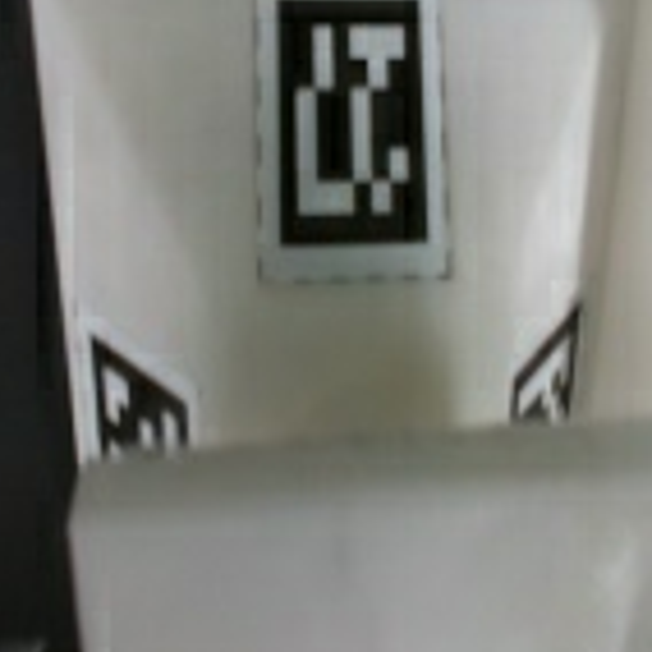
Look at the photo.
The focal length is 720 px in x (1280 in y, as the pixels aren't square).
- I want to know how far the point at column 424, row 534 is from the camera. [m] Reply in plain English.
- The estimated depth of the point at column 424, row 534 from the camera is 0.070 m.
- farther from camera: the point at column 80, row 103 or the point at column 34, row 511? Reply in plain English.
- Of the pair the point at column 80, row 103 and the point at column 34, row 511, the one farther out is the point at column 34, row 511.
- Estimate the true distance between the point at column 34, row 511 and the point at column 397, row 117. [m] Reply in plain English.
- The real-world distance between the point at column 34, row 511 and the point at column 397, row 117 is approximately 0.078 m.
